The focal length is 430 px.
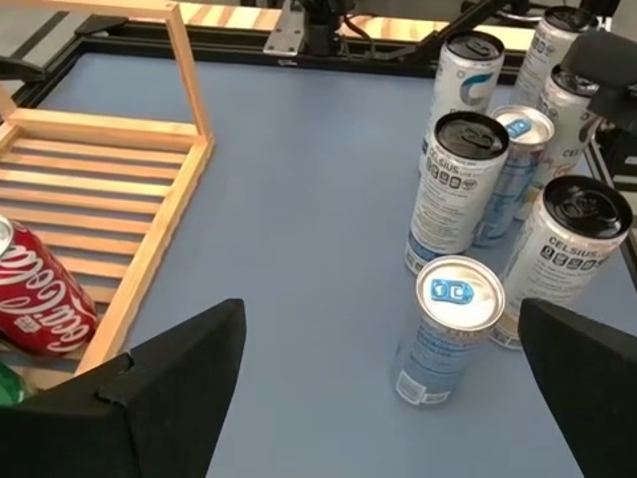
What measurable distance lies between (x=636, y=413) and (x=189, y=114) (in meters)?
0.584

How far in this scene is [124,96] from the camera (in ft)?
1.965

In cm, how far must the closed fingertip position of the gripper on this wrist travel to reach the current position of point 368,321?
27.8

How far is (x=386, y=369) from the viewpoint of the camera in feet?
1.155

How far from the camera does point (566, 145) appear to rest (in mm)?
370

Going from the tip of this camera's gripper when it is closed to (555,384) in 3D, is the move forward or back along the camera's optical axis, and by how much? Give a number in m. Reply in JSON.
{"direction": "back", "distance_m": 0.021}

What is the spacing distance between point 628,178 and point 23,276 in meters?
0.853

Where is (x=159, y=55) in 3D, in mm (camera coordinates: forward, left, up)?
(661, 238, 277)

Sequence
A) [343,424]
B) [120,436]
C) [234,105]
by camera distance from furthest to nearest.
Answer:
[234,105]
[343,424]
[120,436]

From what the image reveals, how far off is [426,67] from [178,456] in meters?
0.644

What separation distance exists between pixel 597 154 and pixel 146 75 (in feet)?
2.047

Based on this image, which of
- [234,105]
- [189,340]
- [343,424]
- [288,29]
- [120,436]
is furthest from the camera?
[288,29]

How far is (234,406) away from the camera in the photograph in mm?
336

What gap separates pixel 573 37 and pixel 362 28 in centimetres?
38.7

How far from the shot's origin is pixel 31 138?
1.758 feet

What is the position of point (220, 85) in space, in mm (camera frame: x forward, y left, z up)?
(617, 137, 217)

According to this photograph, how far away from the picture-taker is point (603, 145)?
0.686 meters

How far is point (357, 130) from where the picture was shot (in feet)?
1.799

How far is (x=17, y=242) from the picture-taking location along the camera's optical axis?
28.5cm

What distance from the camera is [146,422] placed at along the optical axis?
0.214ft

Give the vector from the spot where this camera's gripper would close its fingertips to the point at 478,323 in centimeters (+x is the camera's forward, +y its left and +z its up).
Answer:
(12.7, -7.3, -2.7)

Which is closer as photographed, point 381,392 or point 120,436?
point 120,436

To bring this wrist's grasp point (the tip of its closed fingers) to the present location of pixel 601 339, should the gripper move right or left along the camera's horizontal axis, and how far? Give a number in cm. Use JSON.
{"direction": "right", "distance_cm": 3.6}

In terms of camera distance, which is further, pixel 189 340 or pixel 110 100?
pixel 110 100

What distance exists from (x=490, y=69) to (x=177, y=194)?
330mm

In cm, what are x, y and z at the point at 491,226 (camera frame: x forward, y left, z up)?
(40.8, -16.9, 1.2)
